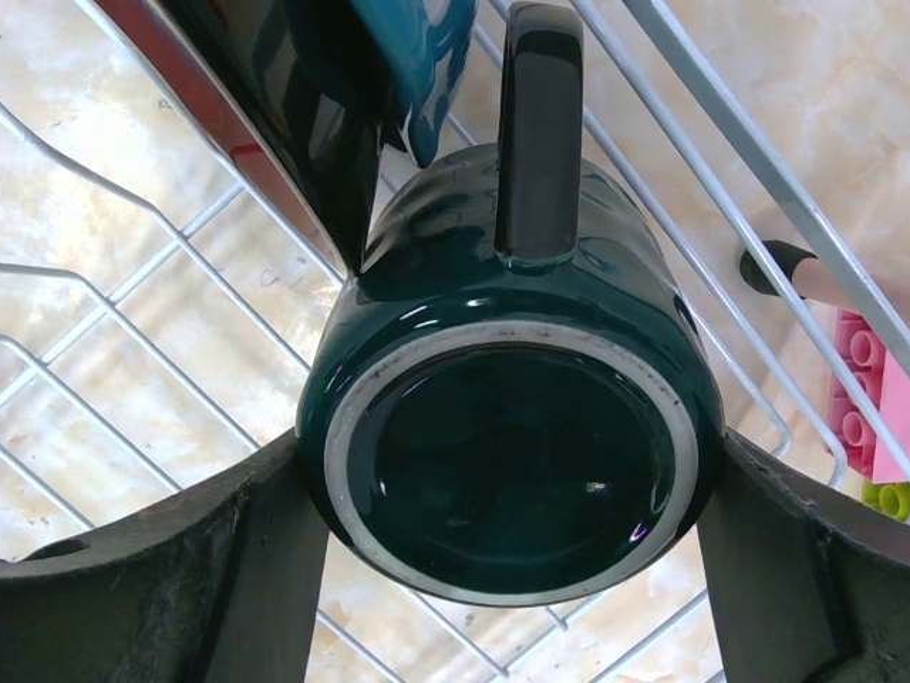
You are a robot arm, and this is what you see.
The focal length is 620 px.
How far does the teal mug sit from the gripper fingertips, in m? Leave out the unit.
0.043
